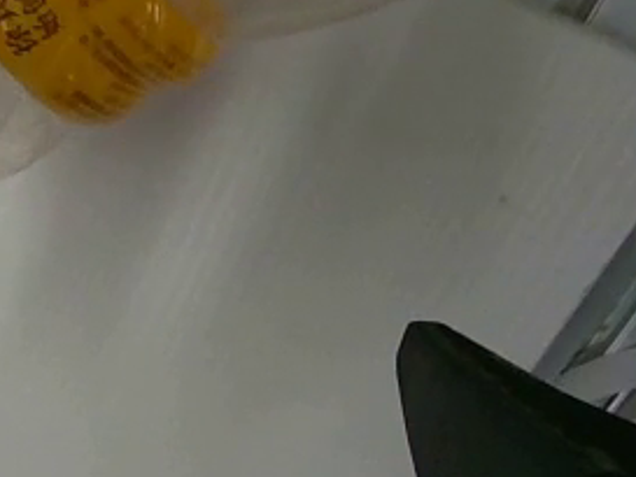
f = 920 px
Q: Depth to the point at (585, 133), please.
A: about 22.6 centimetres
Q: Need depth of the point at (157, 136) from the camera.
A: about 20.8 centimetres
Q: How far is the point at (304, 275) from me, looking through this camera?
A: about 23.0 centimetres
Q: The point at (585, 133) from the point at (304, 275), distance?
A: about 7.4 centimetres
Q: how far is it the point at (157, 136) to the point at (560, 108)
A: about 9.3 centimetres
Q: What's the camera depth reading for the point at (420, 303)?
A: about 23.9 centimetres
